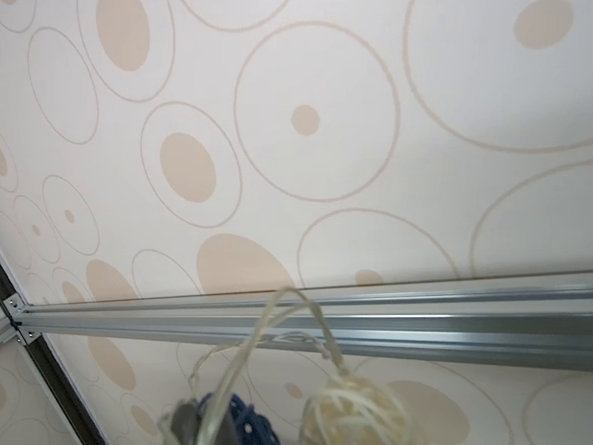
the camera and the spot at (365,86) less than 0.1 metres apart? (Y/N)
N.

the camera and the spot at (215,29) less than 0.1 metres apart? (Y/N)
N.

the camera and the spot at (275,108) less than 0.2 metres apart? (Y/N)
N.

